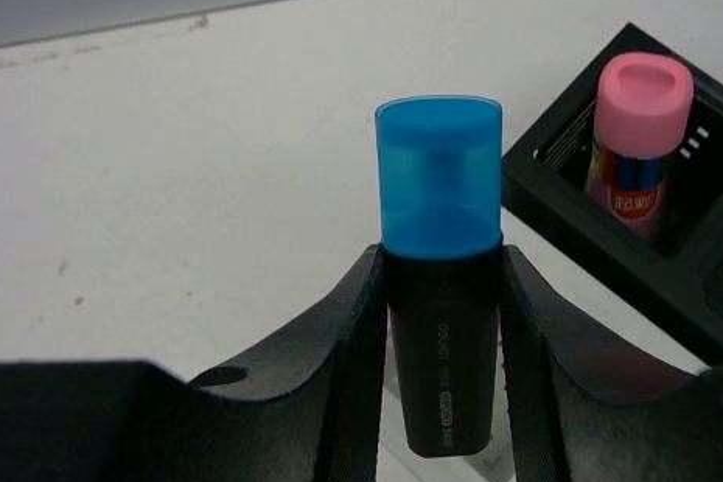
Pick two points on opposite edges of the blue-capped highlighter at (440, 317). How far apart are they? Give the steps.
Real span: about 8.3 cm
Edge pixels: (438, 97), (442, 456)
Span in pixels = sqrt((442 - 438)^2 + (456 - 97)^2) = 359 px
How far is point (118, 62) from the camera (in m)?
0.453
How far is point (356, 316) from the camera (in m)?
0.100
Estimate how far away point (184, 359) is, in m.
0.373
